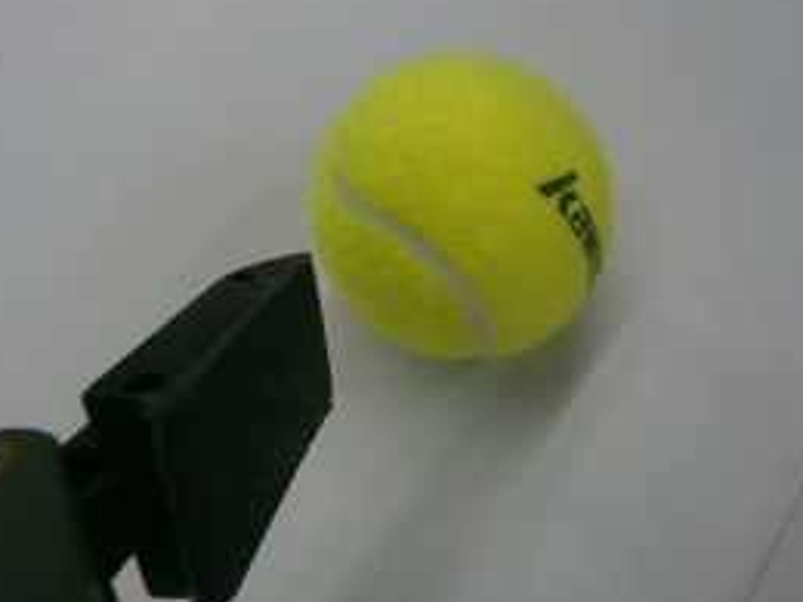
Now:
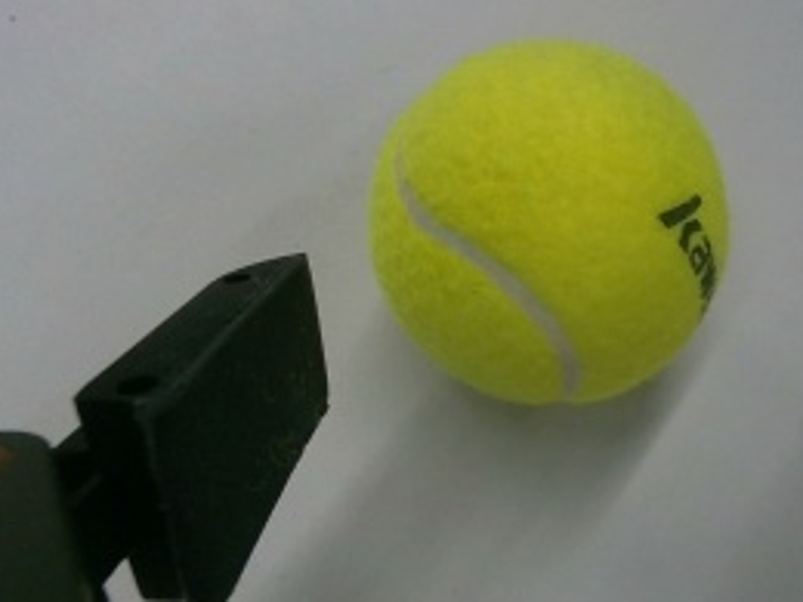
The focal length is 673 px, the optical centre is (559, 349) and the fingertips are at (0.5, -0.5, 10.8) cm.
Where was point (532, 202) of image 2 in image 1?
[432, 179]
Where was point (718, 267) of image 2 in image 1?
[600, 233]
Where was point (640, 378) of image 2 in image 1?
[546, 331]
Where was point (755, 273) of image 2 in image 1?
[659, 251]
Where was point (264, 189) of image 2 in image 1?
[228, 195]
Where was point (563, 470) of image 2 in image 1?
[491, 422]
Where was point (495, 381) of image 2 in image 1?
[417, 335]
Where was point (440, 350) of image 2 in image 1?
[369, 310]
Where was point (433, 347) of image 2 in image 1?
[364, 307]
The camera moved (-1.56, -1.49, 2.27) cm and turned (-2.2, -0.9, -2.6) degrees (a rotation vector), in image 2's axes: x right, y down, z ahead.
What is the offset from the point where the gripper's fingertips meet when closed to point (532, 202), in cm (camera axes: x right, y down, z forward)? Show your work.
In image 1: (432, 179)
Lens distortion: small
With the camera's turn undone = (432, 179) rotated by (2.2, 0.9, 2.6) degrees = (450, 146)
Disparity in x = 450 - 532 = -82 px
Pixels from centre = 450 - 559 = -109 px
Depth = (focal length × move right - pixels from centre × move ahead) / disparity = (673 × (-1.56) - (-109) × 2.27) / (-82) = (-1049.88 - (-247.43)) / (-82) = -802.45 / (-82) = 9.8 cm
Right of the camera = (x - centre x) × depth / focal length = (532 - 559) × 9.8 / 673 = -0.4 cm
Down from the camera = (y - centre y) × depth / focal length = (202 - 349) × 9.8 / 673 = -2.1 cm
From the fingertips = (right, down, depth) - fingertips = (-0.4, -2.1, 9.8) - (0.5, -0.5, 10.8) = (-0.9, -1.6, -1.0) cm
Between the fingers? no
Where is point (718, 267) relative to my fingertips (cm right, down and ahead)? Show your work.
In image 1: (600, 233)
Lens distortion: small
With the camera's turn undone = (600, 233) rotated by (2.2, 0.9, 2.6) degrees = (617, 208)
Disparity in x = 617 - 718 = -101 px
Pixels from centre = 617 - 559 = 58 px
Depth = (focal length × move right - pixels from centre × move ahead) / disparity = (673 × (-1.56) - 58 × 2.27) / (-101) = (-1049.88 - 131.66) / (-101) = -1181.54 / (-101) = 11.7 cm
Right of the camera = (x - centre x) × depth / focal length = (718 - 559) × 11.7 / 673 = 2.8 cm
Down from the camera = (y - centre y) × depth / focal length = (267 - 349) × 11.7 / 673 = -1.4 cm
From the fingertips = (right, down, depth) - fingertips = (2.8, -1.4, 11.7) - (0.5, -0.5, 10.8) = (2.3, -0.9, 0.9) cm
Between the fingers? maybe
